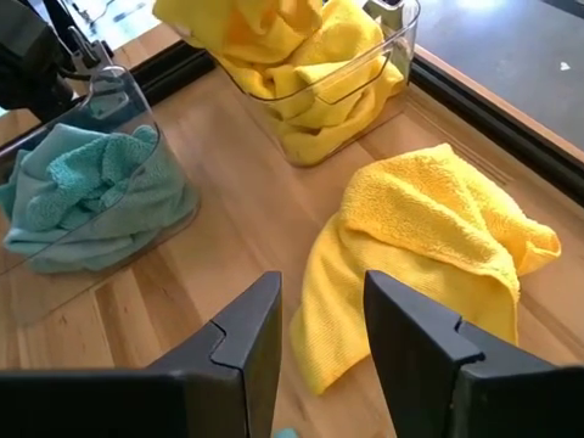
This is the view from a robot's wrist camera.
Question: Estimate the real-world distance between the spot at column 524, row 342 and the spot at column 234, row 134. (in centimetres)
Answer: approximately 35.7 cm

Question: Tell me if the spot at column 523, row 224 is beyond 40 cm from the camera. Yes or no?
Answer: no

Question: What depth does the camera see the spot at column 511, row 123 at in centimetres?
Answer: approximately 35.8 cm

